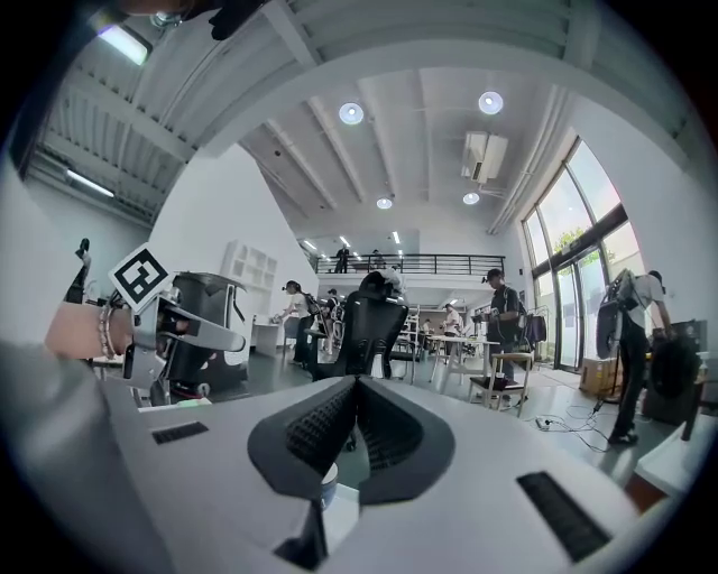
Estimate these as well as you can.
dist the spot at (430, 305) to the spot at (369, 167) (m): 5.81
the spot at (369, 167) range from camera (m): 5.05
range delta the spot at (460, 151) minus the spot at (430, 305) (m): -3.15
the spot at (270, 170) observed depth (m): 4.77
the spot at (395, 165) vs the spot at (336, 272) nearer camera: spot at (395, 165)
